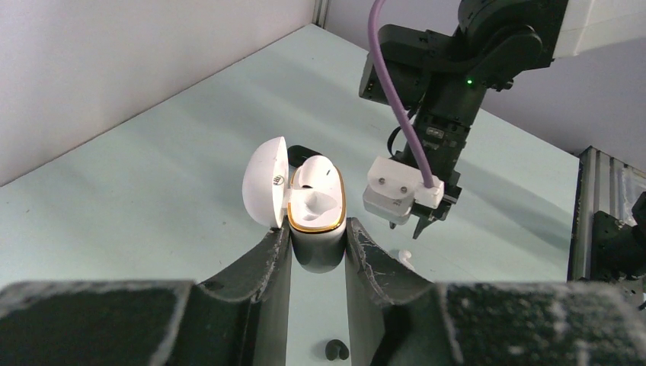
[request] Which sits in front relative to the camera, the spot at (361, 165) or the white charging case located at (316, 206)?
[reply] the white charging case located at (316, 206)
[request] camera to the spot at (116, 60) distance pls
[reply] 18.7 inches
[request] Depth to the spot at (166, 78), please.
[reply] 22.3 inches
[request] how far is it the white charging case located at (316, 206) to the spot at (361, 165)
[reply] 17.4 inches
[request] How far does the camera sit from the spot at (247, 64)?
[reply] 27.0 inches
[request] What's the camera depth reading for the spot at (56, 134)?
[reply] 17.8 inches
